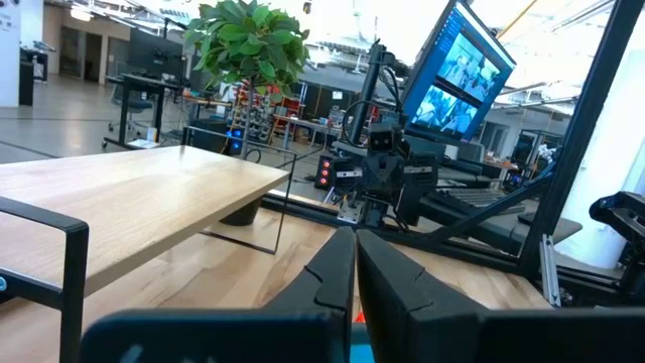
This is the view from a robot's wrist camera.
Q1. Estimate the camera's range to the surface at (143, 164). (in meters) Leave out the unit.
A1. 0.38

Q2. From this vantage point, how far off is the surface at (335, 274) in meters? Leave out the unit.
A2. 0.07

Q3. Is the surface at (540, 17) nearer to the camera than the surface at (58, 102), or the other way round?
A3. surface at (540, 17)

Q4. What's the depth of the surface at (44, 65) in this frame in meters? Leave out the unit.
A4. 3.79

Q5. please estimate depth for the surface at (70, 249)
(in meters) Leave out the unit.
A5. 0.15

